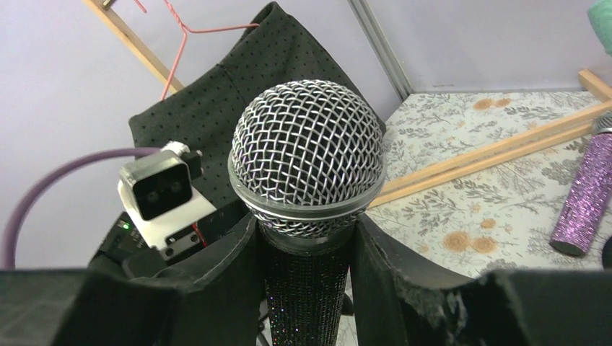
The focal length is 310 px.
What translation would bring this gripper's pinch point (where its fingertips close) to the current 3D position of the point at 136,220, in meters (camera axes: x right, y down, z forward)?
(-0.132, 0.016, 0.088)

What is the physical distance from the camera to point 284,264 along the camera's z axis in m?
0.118

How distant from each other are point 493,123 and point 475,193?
18.6 centimetres

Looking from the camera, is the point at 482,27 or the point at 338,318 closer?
the point at 338,318

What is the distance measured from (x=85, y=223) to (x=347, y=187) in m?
0.683

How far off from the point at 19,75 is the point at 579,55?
950 mm

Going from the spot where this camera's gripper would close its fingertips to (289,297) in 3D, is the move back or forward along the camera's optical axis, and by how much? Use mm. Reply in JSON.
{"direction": "back", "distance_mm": 18}

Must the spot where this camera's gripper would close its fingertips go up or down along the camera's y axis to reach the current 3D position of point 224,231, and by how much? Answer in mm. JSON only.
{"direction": "down", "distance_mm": 25}

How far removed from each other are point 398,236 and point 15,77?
0.700 metres

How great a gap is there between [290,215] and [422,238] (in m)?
0.498

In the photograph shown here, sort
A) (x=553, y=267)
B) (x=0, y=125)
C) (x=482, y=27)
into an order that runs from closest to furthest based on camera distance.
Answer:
(x=553, y=267), (x=0, y=125), (x=482, y=27)

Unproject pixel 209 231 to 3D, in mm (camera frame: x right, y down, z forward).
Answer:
(-76, 42, 238)

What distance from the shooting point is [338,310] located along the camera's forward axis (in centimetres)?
14.7

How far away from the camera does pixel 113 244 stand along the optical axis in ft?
0.869

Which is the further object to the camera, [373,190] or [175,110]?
[175,110]

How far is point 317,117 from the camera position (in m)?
0.089

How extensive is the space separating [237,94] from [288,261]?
1.460ft

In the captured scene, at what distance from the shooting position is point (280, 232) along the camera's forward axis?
101 millimetres

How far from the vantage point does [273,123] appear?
0.294 ft

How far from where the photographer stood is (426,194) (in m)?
0.600

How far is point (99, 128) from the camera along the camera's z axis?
0.581m

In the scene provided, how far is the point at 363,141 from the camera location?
9.1 centimetres

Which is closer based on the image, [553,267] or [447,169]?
[553,267]

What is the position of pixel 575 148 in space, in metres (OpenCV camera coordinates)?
(0.420, -0.044, 0.486)

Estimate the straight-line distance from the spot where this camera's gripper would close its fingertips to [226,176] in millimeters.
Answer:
386

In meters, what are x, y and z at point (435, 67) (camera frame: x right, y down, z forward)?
(0.320, -0.277, 0.786)

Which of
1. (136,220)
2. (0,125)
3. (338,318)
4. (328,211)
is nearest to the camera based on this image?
(328,211)
